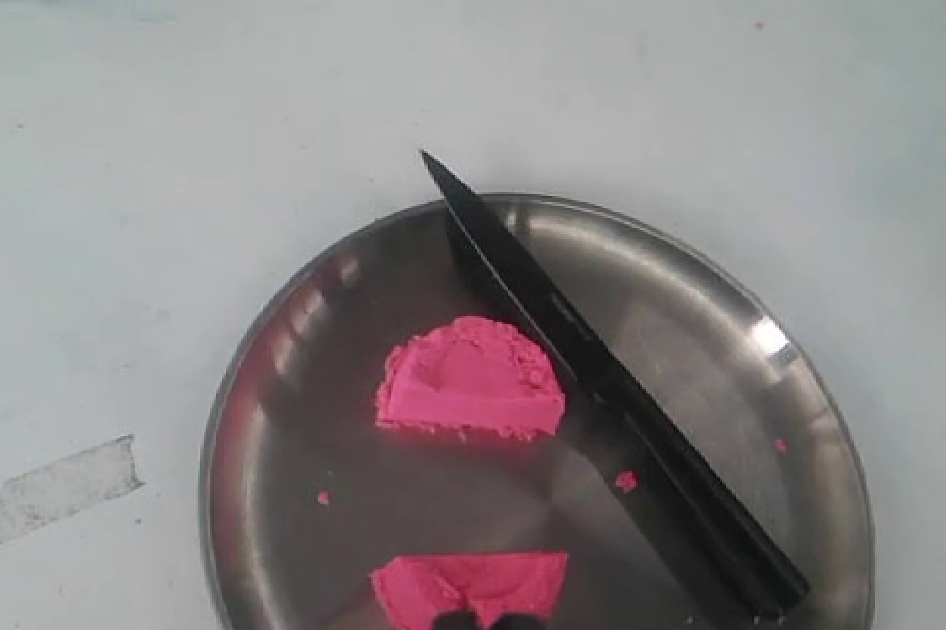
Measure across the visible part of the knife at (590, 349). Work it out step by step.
Physical size ≈ 22.2 cm
Opposite edges: (455, 172), (788, 609)
Size in pixels = √((788 − 455)² + (609 − 172)²) = 549 px
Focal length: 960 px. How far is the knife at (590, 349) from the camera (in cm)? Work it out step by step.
Depth = focal length × physical size / size in pixels = 960 × 22.2 / 549 = 38.8 cm
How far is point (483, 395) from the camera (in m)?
0.361
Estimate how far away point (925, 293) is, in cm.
46.0
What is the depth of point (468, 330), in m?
0.365
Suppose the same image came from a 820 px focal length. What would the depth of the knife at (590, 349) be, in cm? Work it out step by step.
Depth = focal length × physical size / size in pixels = 820 × 22.2 / 549 = 33.2 cm
